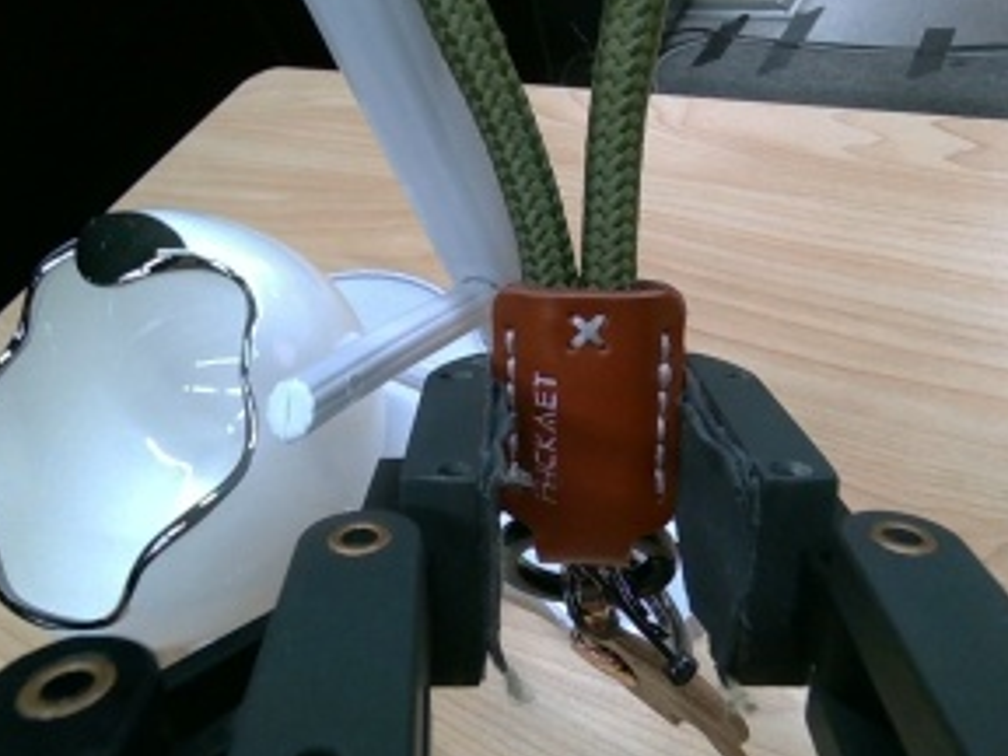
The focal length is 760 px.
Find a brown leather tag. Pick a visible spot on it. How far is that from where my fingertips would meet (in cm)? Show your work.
Where the fingertips would meet: at (583, 421), depth ≈ 11.2 cm
Brown leather tag: at (589, 344), depth ≈ 8.5 cm
Forward = object depth - fingertip depth = 8.5 - 11.2 = -2.7 cm
Right of the fingertips ≈ -0.1 cm
Down from the fingertips ≈ -1.0 cm
Straight-line distance = √(forward² + right² + down²) = √((-2.7)² + (-0.1)² + (-1.0)²) = 2.9 cm
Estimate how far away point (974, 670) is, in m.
0.055
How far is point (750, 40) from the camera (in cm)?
142.0
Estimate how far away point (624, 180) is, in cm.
8.6
